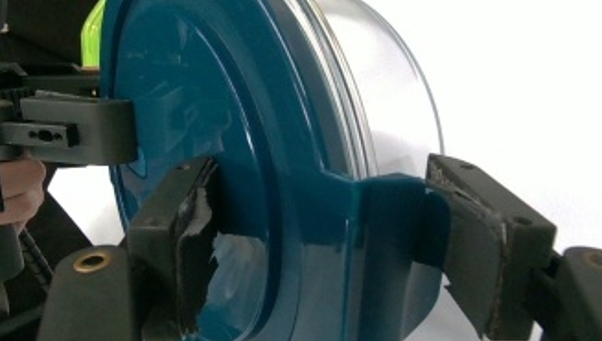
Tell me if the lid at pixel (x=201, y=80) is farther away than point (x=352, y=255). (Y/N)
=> Y
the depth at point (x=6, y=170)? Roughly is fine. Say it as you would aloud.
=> one hundred ninety-six millimetres
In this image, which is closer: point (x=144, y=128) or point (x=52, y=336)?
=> point (x=52, y=336)
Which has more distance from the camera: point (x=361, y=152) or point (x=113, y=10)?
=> point (x=113, y=10)
